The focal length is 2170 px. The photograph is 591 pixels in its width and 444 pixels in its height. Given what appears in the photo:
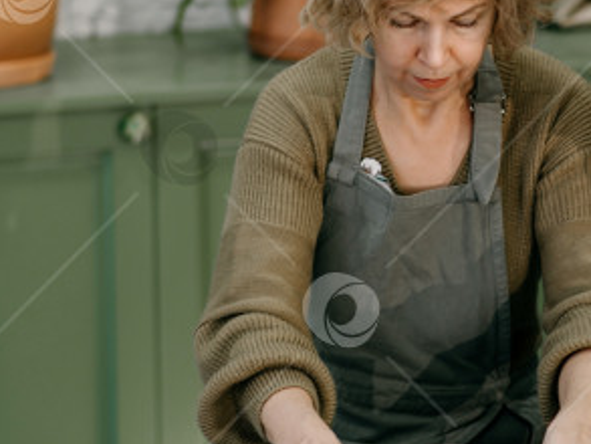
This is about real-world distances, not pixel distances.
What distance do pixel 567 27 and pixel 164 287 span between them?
2.87 ft

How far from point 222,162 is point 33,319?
1.24 feet

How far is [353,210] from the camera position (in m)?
2.28

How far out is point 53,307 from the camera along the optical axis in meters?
3.39

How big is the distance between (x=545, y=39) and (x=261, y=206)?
1604 mm

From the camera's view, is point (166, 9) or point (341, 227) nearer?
point (341, 227)

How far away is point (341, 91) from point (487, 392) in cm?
36

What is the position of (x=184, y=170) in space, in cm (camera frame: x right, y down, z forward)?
(-17, -8, 338)

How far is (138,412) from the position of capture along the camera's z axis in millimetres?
3453

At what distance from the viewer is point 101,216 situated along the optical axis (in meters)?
3.39

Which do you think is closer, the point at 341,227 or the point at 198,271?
the point at 341,227

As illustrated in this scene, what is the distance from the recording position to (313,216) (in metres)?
2.23

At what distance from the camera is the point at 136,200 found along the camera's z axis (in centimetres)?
338

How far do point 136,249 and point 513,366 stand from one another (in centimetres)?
115

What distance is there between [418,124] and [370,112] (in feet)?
0.17

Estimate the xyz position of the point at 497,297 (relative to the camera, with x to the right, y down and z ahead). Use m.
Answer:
(0.21, 0.08, 2.31)

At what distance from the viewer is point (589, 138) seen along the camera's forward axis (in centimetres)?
228

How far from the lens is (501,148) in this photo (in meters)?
2.28

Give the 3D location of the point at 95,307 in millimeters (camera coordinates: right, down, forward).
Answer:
(-310, 133, 3416)

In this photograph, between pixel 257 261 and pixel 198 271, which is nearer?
pixel 257 261

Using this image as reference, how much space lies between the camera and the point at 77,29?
3748 mm
